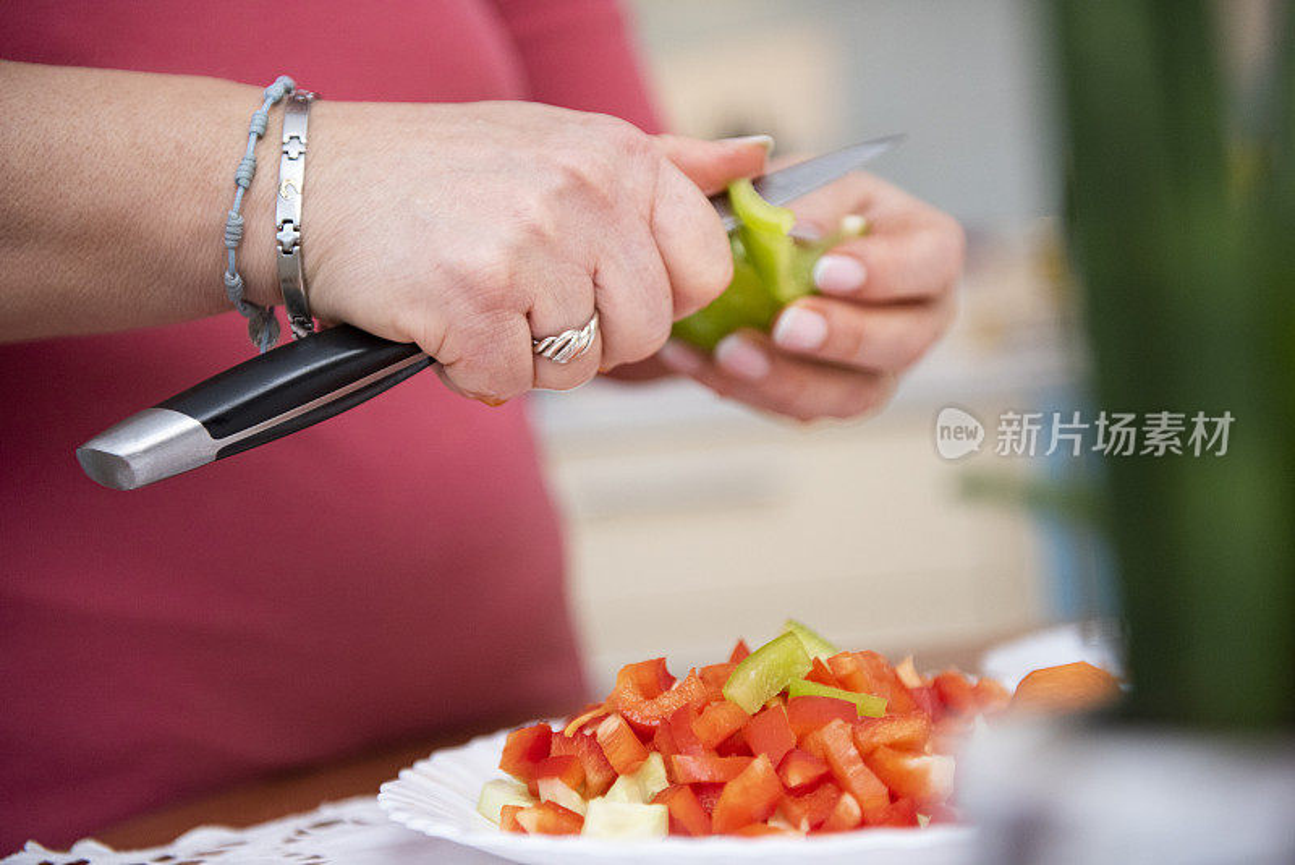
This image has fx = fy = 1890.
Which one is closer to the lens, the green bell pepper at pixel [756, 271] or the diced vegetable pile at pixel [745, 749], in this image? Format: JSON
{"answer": "diced vegetable pile"}

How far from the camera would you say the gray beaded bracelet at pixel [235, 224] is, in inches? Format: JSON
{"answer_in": 19}

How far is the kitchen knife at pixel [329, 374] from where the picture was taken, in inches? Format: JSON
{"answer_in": 19}

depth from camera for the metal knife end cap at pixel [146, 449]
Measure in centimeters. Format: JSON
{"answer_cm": 46}

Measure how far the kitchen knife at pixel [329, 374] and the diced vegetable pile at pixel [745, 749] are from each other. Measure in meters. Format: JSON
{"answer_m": 0.14}

